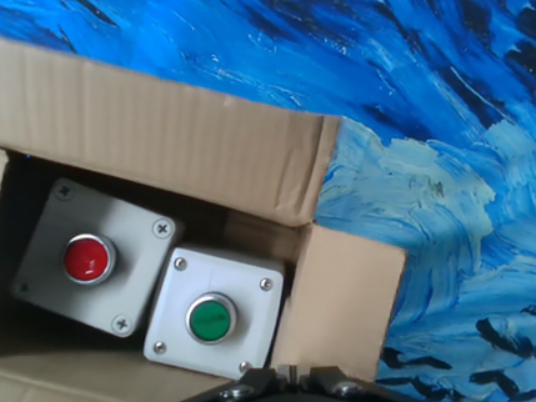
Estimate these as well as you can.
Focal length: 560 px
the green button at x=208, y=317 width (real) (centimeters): 3
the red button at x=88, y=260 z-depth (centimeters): 31
